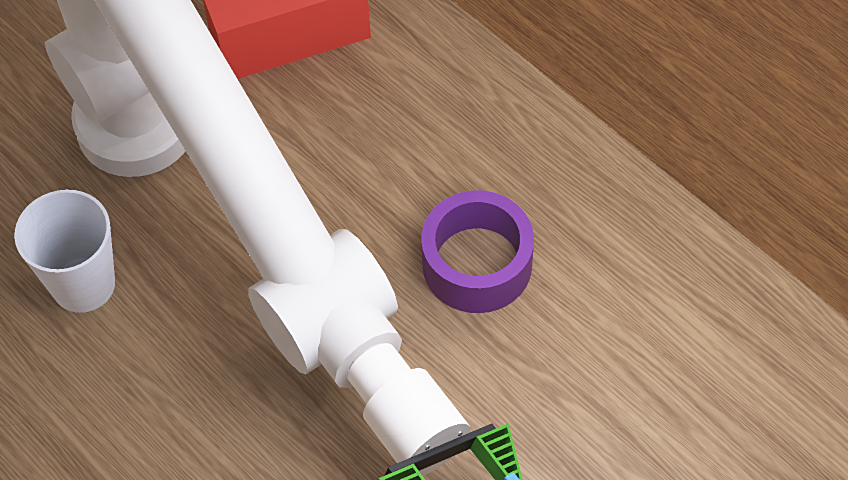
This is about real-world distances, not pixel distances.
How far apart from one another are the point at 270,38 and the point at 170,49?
30.6 cm

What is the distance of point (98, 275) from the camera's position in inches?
61.51

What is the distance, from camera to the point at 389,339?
1.47 m

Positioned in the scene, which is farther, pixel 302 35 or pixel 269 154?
pixel 302 35

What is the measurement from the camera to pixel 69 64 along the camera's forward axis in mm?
1555

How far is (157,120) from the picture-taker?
5.469ft

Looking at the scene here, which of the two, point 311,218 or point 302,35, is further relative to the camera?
point 302,35

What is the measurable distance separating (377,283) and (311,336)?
7.1cm

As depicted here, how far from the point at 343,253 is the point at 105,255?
0.722 ft

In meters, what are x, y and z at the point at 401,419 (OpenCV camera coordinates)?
(-0.018, 0.143, 1.418)

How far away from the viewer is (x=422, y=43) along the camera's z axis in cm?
175.5

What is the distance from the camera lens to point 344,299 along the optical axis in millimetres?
1472

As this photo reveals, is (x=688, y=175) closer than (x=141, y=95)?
No

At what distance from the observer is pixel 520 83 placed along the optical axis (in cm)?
173.0

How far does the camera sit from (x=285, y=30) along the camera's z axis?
66.95 inches

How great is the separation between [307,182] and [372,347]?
0.884 feet

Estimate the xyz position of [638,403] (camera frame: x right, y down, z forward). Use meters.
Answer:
(0.188, 0.143, 1.560)
